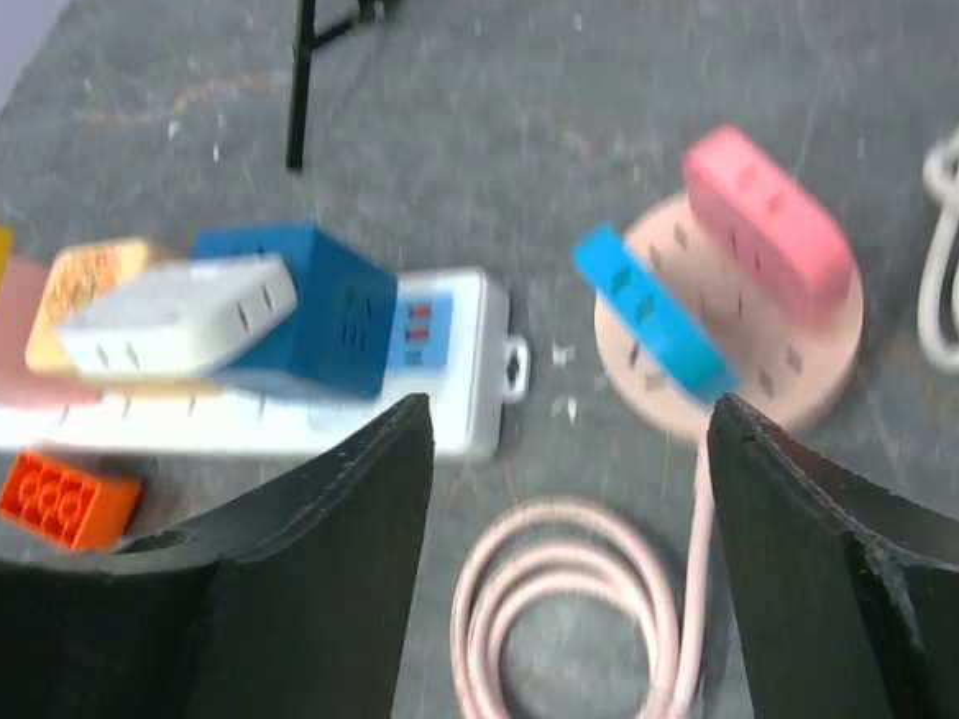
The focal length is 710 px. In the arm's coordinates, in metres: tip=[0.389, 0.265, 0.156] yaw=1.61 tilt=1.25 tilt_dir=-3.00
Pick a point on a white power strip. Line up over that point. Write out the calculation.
White power strip: pixel (230, 424)
Going straight down, the gripper lands at: (683, 491)
Offset right in the picture ≈ -0.202 m
Offset up in the picture ≈ 0.034 m
Picture right, in the arm's axes = (cos(yaw), sin(yaw)) = (cos(1.61), sin(1.61)) = (-0.039, 0.999)
Picture up, in the arm's axes = (-sin(yaw), cos(yaw)) = (-0.999, -0.039)
Move = offset right × picture right + offset up × picture up = -0.202 × (-0.039, 0.999) + 0.034 × (-0.999, -0.039) = (-0.026, -0.203) m
Goal = tip + move = (0.389, 0.265) + (-0.026, -0.203) = (0.363, 0.062) m
Distance to move = √((-0.026)² + (-0.203)²) = 0.205 m
Lined up to begin with (within 0.02 m)? 0.205 ≥ 0.02, so no
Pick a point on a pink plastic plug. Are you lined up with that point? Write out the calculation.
Pink plastic plug: pixel (757, 214)
Going straight down, the gripper lands at: (683, 491)
Offset right in the picture ≈ 0.041 m
Offset up in the picture ≈ 0.068 m
Picture right, in the arm's axes = (cos(yaw), sin(yaw)) = (cos(1.61), sin(1.61)) = (-0.039, 0.999)
Picture up, in the arm's axes = (-sin(yaw), cos(yaw)) = (-0.999, -0.039)
Move = offset right × picture right + offset up × picture up = 0.041 × (-0.039, 0.999) + 0.068 × (-0.999, -0.039) = (-0.070, 0.038) m
Goal = tip + move = (0.389, 0.265) + (-0.070, 0.038) = (0.319, 0.303) m
Distance to move = √((-0.070)² + 0.038²) = 0.080 m
Lined up (within 0.02 m)? 0.080 ≥ 0.02, so no
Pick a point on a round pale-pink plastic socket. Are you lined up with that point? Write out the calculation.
Round pale-pink plastic socket: pixel (792, 361)
Going straight down, the gripper lands at: (683, 491)
Offset right in the picture ≈ 0.046 m
Offset up in the picture ≈ 0.040 m
Picture right, in the arm's axes = (cos(yaw), sin(yaw)) = (cos(1.61), sin(1.61)) = (-0.039, 0.999)
Picture up, in the arm's axes = (-sin(yaw), cos(yaw)) = (-0.999, -0.039)
Move = offset right × picture right + offset up × picture up = 0.046 × (-0.039, 0.999) + 0.040 × (-0.999, -0.039) = (-0.042, 0.044) m
Goal = tip + move = (0.389, 0.265) + (-0.042, 0.044) = (0.347, 0.309) m
Distance to move = √((-0.042)² + 0.044²) = 0.061 m
Lined up (within 0.02 m)? 0.061 ≥ 0.02, so no
